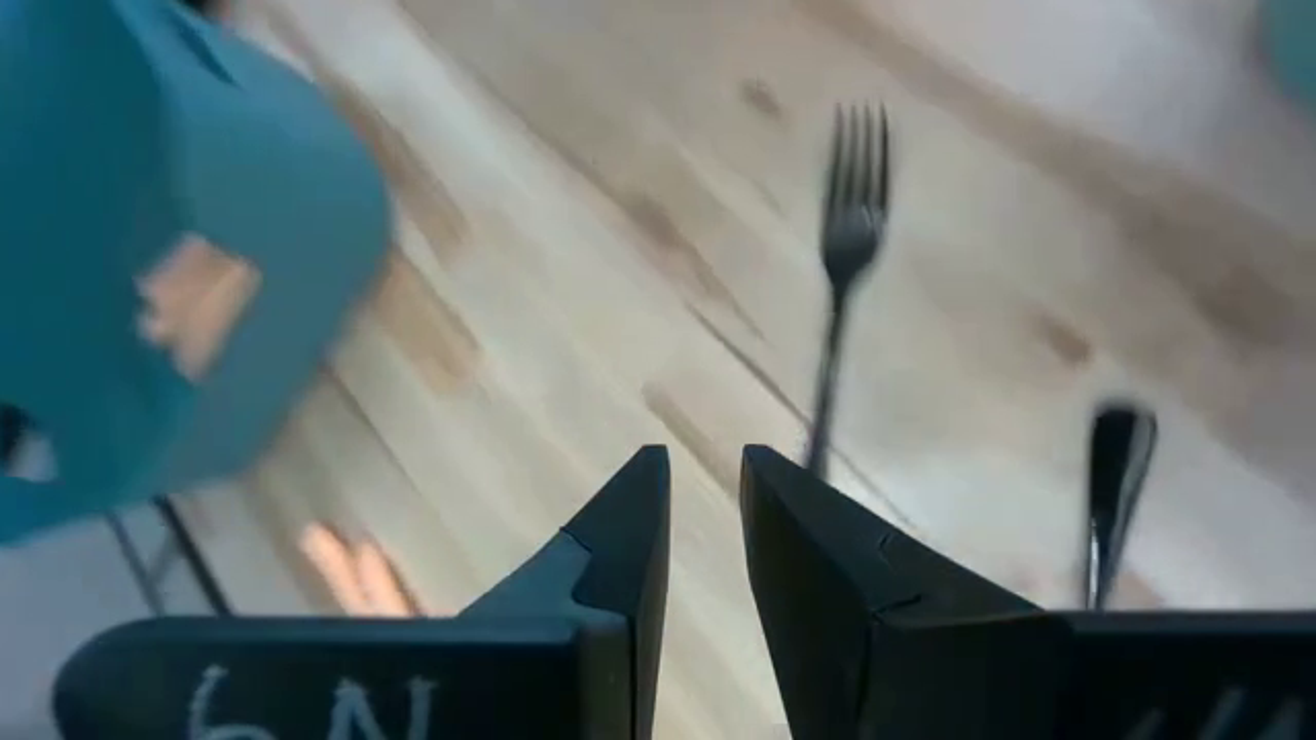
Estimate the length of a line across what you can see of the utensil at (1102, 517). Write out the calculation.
Actual span ≈ 6.5 cm
Endpoints: (1083, 595), (1132, 402)
Span in the image = √((1132 − 1083)² + (595 − 402)²) = 199 px
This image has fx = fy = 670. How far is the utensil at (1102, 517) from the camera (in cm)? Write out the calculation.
Depth = focal length × actual span / span in the image = 670 × 6.5 / 199 = 21.9 cm
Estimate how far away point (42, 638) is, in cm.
56.9
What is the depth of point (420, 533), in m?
0.36
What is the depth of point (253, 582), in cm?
42.6
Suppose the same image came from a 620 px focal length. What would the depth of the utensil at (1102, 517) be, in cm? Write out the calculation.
Depth = focal length × actual span / span in the image = 620 × 6.5 / 199 = 20.3 cm
